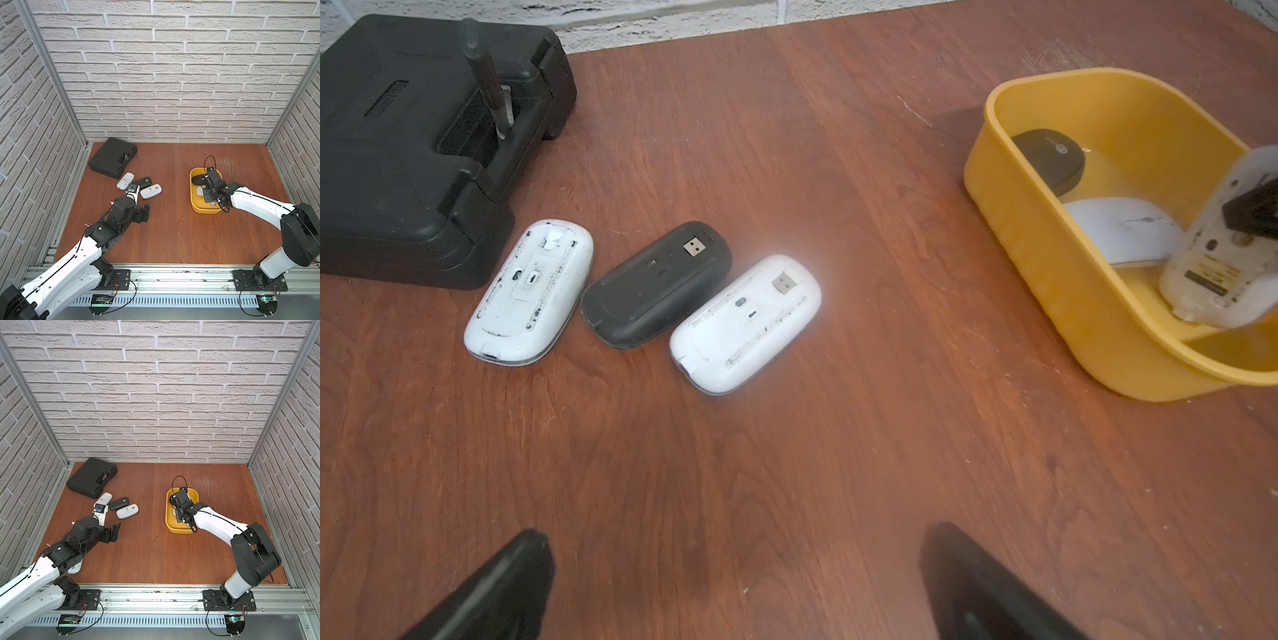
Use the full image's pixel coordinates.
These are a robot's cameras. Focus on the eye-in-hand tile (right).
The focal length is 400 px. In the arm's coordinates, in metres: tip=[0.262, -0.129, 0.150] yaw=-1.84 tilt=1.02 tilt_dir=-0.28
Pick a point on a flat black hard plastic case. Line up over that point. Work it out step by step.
Flat black hard plastic case: pixel (385, 103)
Going straight down, the gripper lands at: (739, 555)
Offset right in the image ≈ -0.265 m
Offset up in the image ≈ 0.275 m
Image right, in the arm's axes = (cos(yaw), sin(yaw)) = (cos(-1.84), sin(-1.84)) = (-0.266, -0.964)
Image up, in the arm's axes = (-sin(yaw), cos(yaw)) = (0.964, -0.266)
Move = offset right × image right + offset up × image up = -0.265 × (-0.266, -0.964) + 0.275 × (0.964, -0.266) = (0.336, 0.182) m
Goal = tip + move = (0.262, -0.129) + (0.336, 0.182) = (0.598, 0.053) m
Length of the move = √(0.336² + 0.182²) = 0.382 m
Lined up to begin with (within 0.02 m)? 0.382 ≥ 0.02, so no
